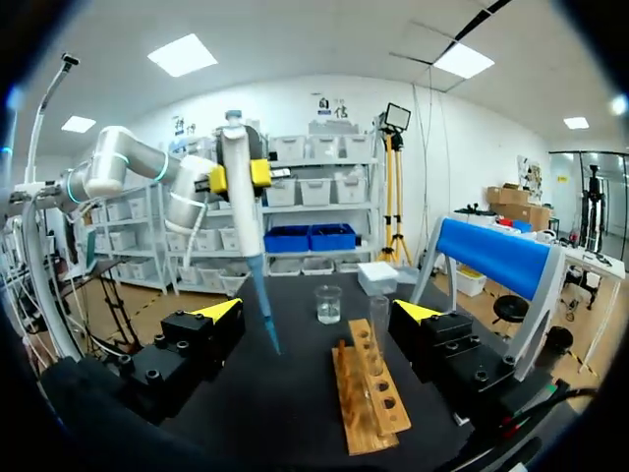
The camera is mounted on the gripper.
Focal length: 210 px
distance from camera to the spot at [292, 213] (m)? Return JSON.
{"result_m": 2.42}
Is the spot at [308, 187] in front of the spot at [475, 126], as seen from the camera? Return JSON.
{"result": true}
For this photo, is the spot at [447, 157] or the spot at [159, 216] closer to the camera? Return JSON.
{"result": "spot at [159, 216]"}
